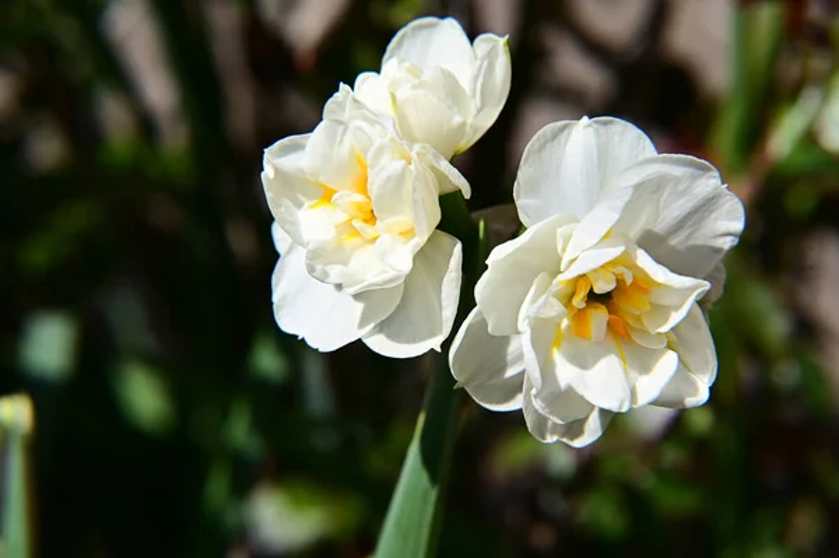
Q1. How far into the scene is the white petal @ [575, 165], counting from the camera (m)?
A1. 0.201

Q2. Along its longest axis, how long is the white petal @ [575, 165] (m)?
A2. 0.020

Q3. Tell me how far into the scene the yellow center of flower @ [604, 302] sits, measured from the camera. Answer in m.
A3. 0.210

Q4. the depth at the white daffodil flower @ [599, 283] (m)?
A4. 0.201

